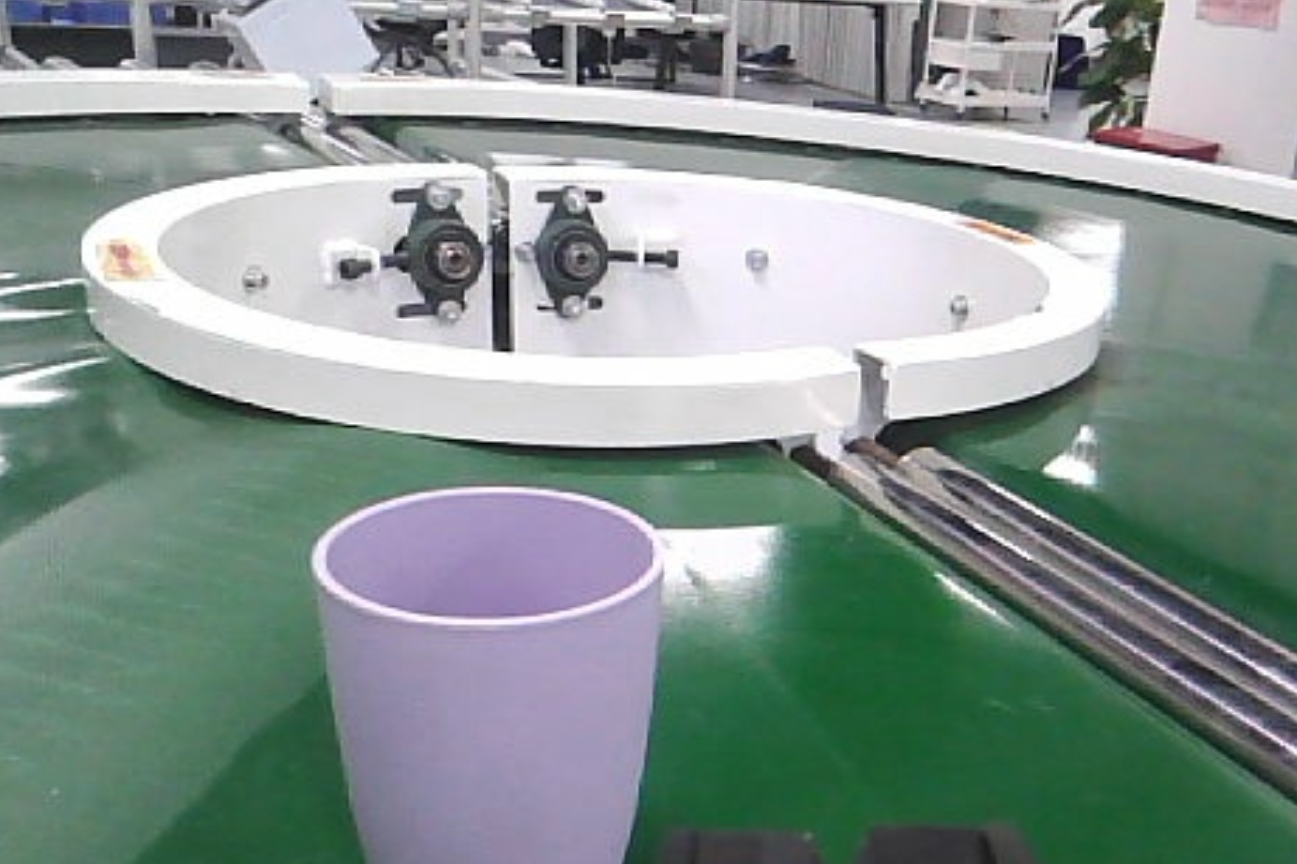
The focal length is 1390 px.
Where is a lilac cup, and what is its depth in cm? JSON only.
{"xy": [488, 727], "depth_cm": 29.5}
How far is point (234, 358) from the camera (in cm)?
65.6
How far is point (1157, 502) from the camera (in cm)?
66.8
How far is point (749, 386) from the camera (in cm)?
66.9
